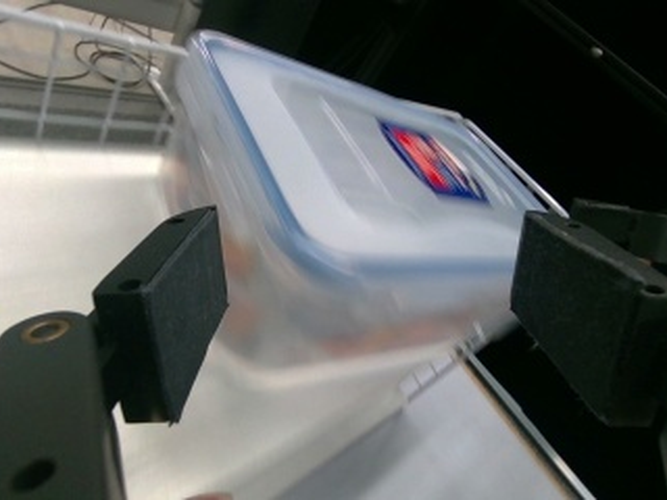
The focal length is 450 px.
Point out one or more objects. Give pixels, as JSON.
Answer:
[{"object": "box", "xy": [347, 240]}]

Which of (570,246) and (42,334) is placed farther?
(570,246)

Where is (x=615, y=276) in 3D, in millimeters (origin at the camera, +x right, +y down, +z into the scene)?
(49, 5, 78)

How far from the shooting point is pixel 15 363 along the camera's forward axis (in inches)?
2.47

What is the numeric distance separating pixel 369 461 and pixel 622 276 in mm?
381

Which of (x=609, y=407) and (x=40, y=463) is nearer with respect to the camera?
(x=40, y=463)

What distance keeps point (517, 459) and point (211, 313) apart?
1.751ft

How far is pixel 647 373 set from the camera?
0.076 m

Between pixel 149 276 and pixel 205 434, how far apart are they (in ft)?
0.989

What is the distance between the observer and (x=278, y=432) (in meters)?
0.375

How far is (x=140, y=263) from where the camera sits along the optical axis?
0.273ft

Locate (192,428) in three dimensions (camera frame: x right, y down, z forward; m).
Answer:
(-0.105, 0.133, 0.338)

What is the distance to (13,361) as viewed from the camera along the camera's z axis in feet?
0.208

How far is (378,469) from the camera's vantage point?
1.337 ft

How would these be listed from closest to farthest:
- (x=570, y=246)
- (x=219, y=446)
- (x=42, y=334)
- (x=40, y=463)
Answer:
1. (x=40, y=463)
2. (x=42, y=334)
3. (x=570, y=246)
4. (x=219, y=446)

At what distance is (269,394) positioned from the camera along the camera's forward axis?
39.4cm

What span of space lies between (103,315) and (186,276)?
0.065ft

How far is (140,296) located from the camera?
0.073m
